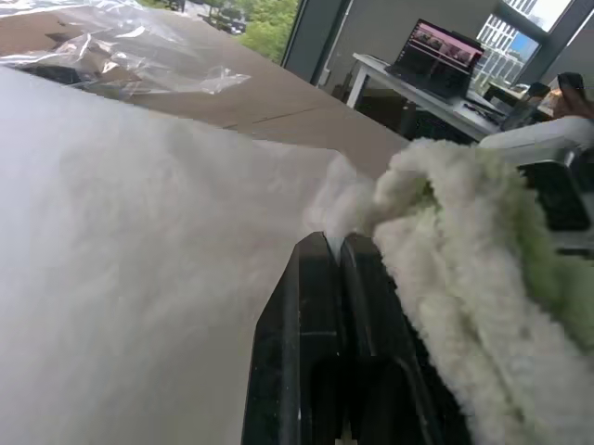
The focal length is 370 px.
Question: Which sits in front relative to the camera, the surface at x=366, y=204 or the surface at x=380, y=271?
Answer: surface at x=380, y=271

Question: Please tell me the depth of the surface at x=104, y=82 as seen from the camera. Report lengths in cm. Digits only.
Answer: 31.7

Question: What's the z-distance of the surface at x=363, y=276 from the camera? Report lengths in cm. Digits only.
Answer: 6.6

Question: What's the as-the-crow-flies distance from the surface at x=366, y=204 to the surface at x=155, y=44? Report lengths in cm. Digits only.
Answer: 39.6

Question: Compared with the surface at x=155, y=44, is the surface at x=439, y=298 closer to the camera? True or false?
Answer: true

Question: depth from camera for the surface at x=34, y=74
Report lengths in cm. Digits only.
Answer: 26.5

